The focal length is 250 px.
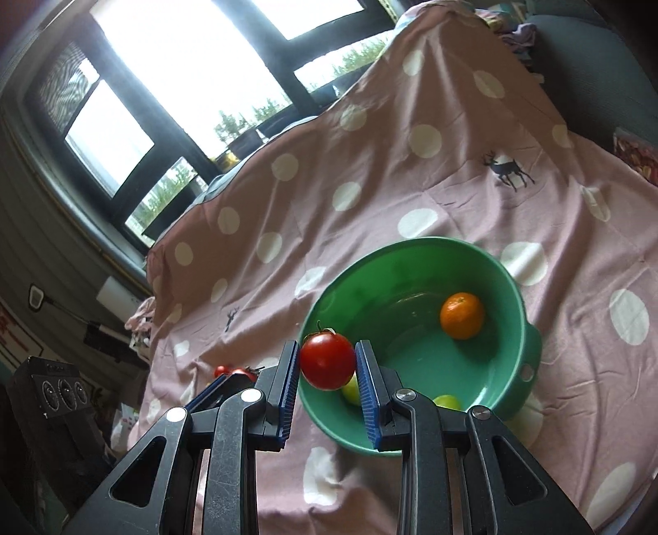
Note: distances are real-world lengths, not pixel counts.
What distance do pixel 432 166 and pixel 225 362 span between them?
51.6 cm

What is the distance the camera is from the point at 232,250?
0.617 metres

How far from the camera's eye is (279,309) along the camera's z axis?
0.380m

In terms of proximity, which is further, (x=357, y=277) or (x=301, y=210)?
(x=301, y=210)

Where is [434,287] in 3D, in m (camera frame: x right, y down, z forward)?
(0.120, 0.005, 0.270)

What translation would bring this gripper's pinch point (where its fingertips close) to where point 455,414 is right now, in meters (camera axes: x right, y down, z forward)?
(0.044, 0.010, -0.057)

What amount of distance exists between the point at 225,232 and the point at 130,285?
0.924 metres

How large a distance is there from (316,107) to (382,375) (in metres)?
1.232

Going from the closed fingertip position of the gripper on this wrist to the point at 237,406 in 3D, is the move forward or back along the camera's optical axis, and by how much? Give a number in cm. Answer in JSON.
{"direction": "back", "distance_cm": 5.7}

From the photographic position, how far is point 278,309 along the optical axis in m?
0.381

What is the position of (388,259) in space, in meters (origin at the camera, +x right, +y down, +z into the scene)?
(0.066, -0.026, 0.269)

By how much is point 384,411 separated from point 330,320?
0.203 metres

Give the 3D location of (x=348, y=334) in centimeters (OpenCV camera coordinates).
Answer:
(2.4, 6.0, 29.1)

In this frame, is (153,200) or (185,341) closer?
(185,341)

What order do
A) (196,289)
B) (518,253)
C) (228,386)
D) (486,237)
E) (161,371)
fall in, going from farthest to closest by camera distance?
(196,289) → (161,371) → (486,237) → (518,253) → (228,386)

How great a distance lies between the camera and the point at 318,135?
524mm

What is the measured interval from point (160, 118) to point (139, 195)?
0.444 meters

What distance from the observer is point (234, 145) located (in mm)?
1120

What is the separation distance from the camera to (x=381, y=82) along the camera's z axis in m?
0.427

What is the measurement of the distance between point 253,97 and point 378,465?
1401 mm

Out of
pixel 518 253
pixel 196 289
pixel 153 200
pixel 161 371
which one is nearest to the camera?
pixel 518 253

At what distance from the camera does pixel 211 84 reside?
2.846 ft

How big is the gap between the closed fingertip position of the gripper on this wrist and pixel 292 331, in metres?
0.243

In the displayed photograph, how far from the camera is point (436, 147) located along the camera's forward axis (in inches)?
15.61

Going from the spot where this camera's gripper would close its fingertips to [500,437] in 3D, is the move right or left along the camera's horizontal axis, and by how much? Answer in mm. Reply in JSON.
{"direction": "right", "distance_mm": 51}

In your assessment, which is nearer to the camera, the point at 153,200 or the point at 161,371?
the point at 161,371

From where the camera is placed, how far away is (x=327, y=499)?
16.6cm
